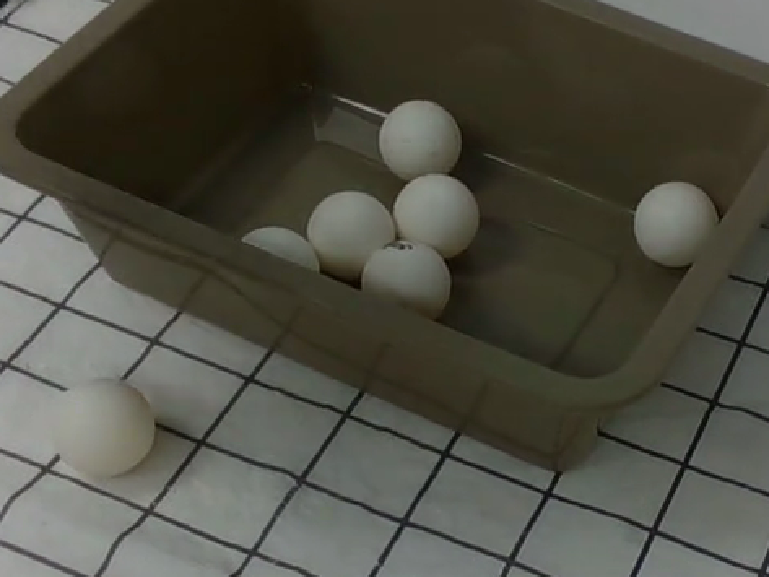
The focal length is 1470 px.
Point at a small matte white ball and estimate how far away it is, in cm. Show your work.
Position in the image: (98, 413)
Endpoints: (52, 428), (155, 428)
Apparent span = 155 − 52 = 103 px
Real span ≈ 3.9 cm
Distance from the camera = focal length × real span ÷ apparent span = 1470 × 3.9 ÷ 103 = 55.7 cm
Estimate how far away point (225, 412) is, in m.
0.638
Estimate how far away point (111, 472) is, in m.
0.601
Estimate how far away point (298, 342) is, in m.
0.640
